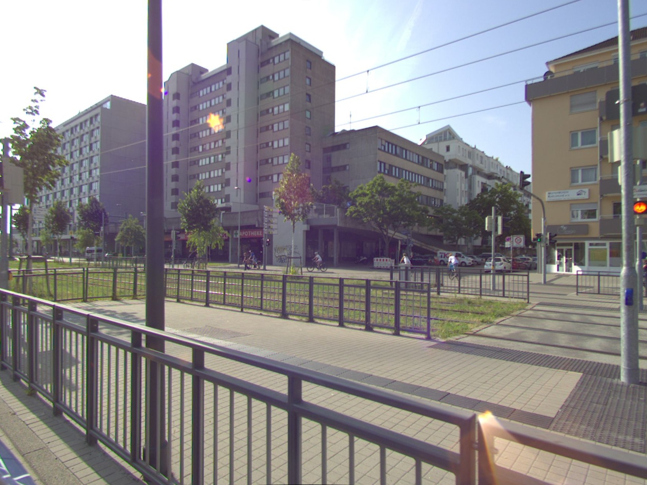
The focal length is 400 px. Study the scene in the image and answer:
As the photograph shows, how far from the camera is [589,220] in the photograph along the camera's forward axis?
103 feet

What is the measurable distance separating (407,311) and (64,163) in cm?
1174

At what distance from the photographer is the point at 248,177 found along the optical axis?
68.4 meters

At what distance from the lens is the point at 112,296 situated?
1335cm

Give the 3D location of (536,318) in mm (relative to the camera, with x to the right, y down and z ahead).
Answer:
(5116, 1771, 9932)

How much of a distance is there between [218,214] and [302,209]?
8275 mm

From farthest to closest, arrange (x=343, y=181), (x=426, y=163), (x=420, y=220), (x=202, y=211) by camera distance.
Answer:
1. (x=426, y=163)
2. (x=343, y=181)
3. (x=420, y=220)
4. (x=202, y=211)

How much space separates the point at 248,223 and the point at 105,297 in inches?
1503

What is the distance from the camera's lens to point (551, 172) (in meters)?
32.8

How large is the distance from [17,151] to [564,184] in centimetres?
3472

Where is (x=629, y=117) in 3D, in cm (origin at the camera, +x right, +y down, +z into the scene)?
(344, -138, 468)

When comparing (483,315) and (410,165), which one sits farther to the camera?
(410,165)

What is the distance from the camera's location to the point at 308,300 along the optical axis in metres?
13.2

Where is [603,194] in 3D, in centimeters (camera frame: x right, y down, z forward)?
(1984, -334, 2944)

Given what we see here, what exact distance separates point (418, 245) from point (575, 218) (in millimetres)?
27364

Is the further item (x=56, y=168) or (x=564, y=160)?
(x=564, y=160)

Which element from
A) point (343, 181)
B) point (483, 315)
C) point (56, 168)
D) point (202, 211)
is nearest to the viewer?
point (483, 315)

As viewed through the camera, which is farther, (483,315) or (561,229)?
(561,229)

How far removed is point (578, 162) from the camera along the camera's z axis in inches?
1245

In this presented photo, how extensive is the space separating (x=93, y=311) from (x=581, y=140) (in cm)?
3499

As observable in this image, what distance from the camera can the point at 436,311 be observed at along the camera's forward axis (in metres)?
11.0

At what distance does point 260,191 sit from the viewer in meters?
68.5

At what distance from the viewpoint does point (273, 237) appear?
168 ft
